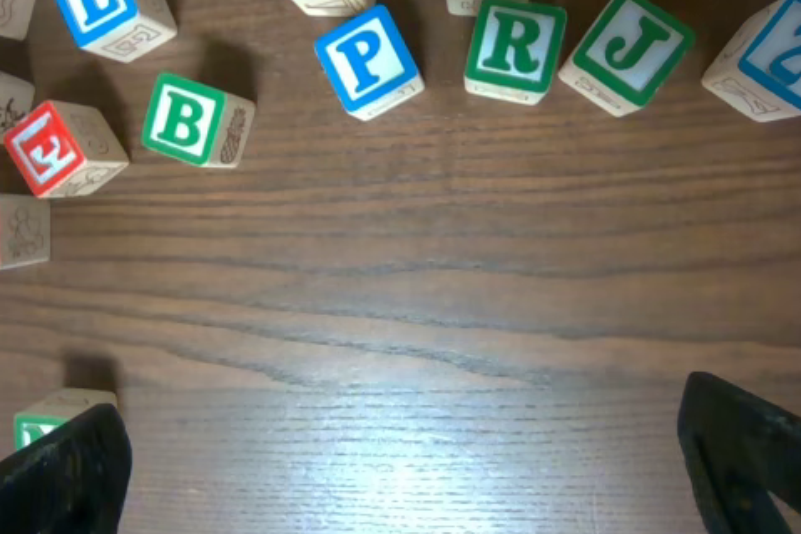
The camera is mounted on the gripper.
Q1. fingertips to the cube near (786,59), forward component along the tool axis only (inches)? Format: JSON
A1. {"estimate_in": 4.4}

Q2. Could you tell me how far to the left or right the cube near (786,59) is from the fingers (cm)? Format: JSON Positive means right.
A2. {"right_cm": 12.9}

